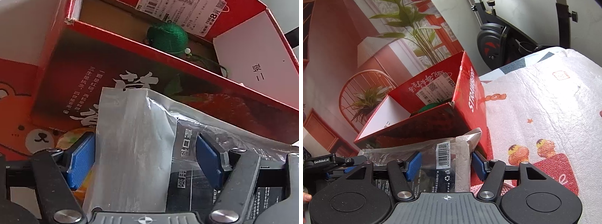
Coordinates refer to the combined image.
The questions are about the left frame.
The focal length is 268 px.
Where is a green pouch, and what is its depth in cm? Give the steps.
Location: (167, 38)
Endpoints: (147, 29), (187, 44)
Span in pixels = √((187 - 147)² + (44 - 29)²) = 43 px
Physical span ≈ 5.7 cm
Distance from the camera = focal length × physical span / span in pixels = 268 × 5.7 / 43 = 35.5 cm
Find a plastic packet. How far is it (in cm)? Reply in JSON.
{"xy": [137, 144], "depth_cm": 14.1}
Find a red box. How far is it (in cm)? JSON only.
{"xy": [222, 84], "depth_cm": 18.9}
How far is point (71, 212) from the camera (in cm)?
6.1
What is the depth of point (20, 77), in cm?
24.8
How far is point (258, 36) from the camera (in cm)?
39.3
